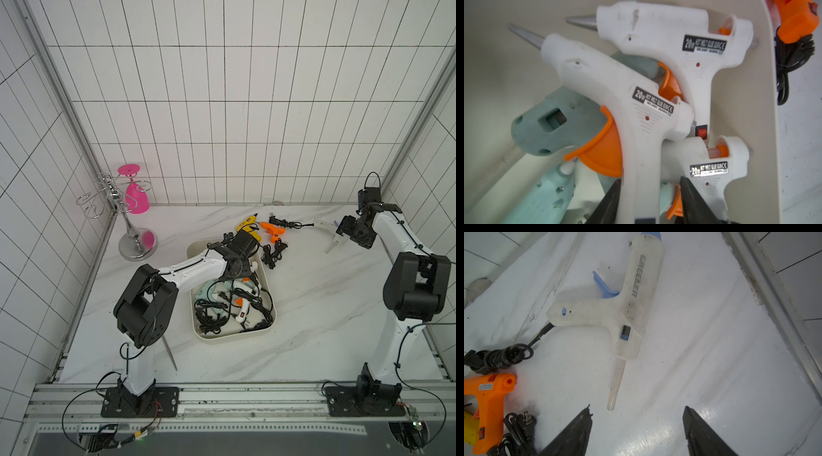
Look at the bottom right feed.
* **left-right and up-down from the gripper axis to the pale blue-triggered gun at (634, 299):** left by 1 centimetre, then up by 7 centimetres
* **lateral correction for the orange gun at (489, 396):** left
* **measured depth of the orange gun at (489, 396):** 20 centimetres
